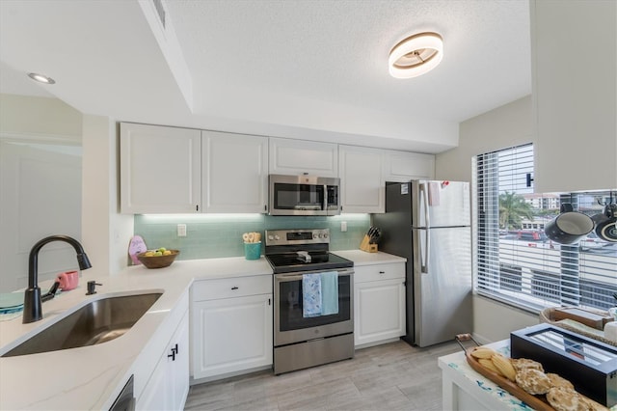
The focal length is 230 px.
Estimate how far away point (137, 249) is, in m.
2.115
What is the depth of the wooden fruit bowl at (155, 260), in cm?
197.9
